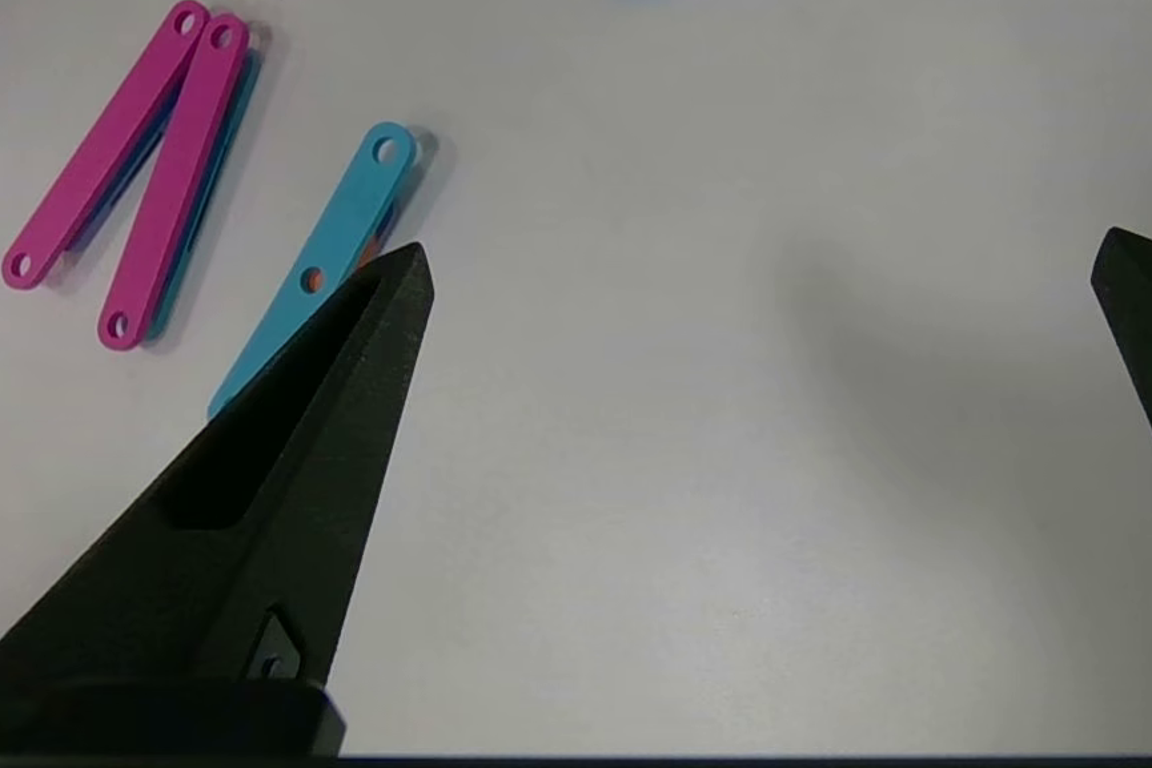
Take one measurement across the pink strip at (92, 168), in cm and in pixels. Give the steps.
True size: about 13.0 cm
Edge pixels: (12, 287), (203, 5)
Apparent size = sqrt((203 - 12)^2 + (287 - 5)^2) = 341 px
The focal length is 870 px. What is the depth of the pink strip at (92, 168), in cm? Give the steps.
Distance = focal length * true size / apparent size = 870 * 13.0 / 341 = 33.2 cm
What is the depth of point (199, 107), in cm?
31.5
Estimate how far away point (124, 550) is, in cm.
7.5
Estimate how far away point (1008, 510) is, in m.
0.227
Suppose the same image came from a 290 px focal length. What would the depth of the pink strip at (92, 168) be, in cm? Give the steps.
Distance = focal length * true size / apparent size = 290 * 13.0 / 341 = 11.1 cm
